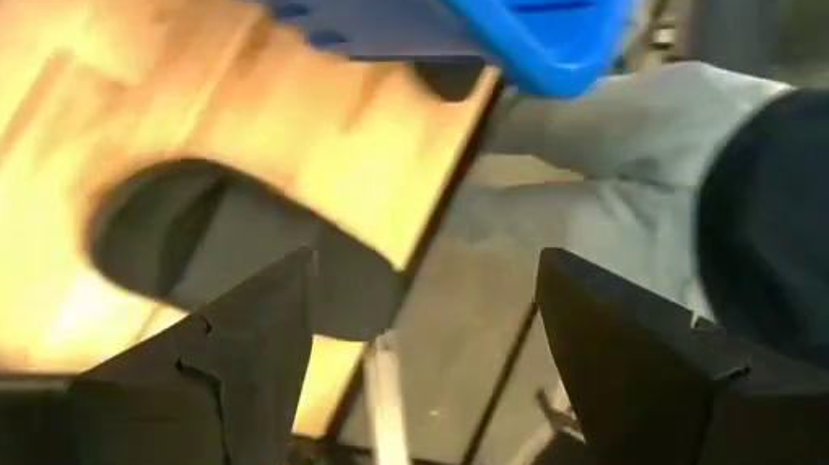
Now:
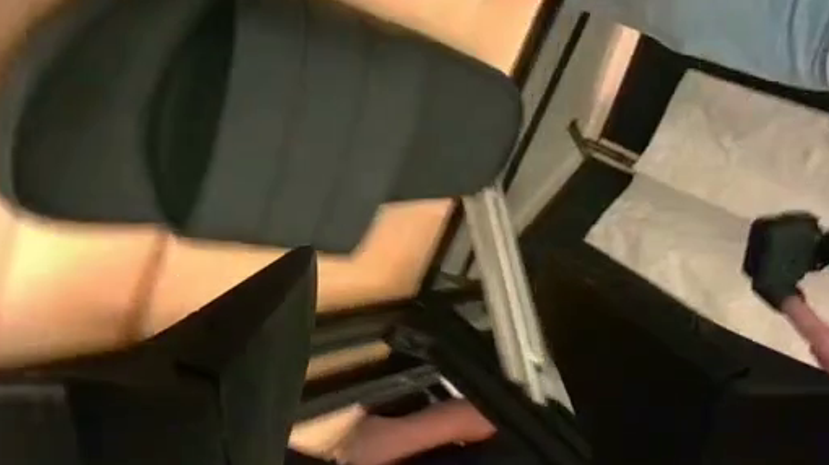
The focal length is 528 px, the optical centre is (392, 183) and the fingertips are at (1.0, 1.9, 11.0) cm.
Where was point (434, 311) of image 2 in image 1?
[336, 454]
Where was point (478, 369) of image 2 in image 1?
out of view
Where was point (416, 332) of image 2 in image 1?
[320, 459]
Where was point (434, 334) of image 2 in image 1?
[333, 463]
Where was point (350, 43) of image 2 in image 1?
[276, 209]
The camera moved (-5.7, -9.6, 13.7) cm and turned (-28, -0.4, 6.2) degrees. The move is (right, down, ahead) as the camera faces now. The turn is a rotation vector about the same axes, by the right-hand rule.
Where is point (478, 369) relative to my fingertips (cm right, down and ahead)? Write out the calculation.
Match in image 1: out of view, so can't triangulate
Estimated depth ≈ 32.1 cm
Right of the camera = (x - centre x) · depth / focal length = (478 - 392) · 32.1 / 528 = 5.2 cm
Down from the camera = (y - centre y) · depth / focal length = (369 - 183) · 32.1 / 528 = 11.3 cm
Offset = (right, down, depth) - fingertips = (5.2, 11.3, 32.1) - (1.0, 1.9, 11.0) = (4.2, 9.4, 21.1) cm
Between the fingers? no
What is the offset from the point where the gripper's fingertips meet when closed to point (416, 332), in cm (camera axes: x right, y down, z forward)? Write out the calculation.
Match in image 1: (320, 459)
Lens distortion: small
Without the rotation = (320, 459) rotated by (28, 0.4, -6.2) degrees = (346, 185)
Disparity in y = 185 - 332 = -147 px
Pixels from centre = 185 - 183 = 2 px
Depth = (focal length · move down - pixels from centre · move ahead) / disparity = (528 · (-9.6) - 2 · 13.7) / (-147) = (-5068.8 - 27.4) / (-147) = -5096.2 / (-147) = 34.7 cm
Right of the camera = (x - centre x) · depth / focal length = (416 - 392) · 34.7 / 528 = 1.6 cm
Down from the camera = (y - centre y) · depth / focal length = (332 - 183) · 34.7 / 528 = 9.8 cm
Offset = (right, down, depth) - fingertips = (1.6, 9.8, 34.7) - (1.0, 1.9, 11.0) = (0.6, 7.9, 23.7) cm
Between the fingers? no
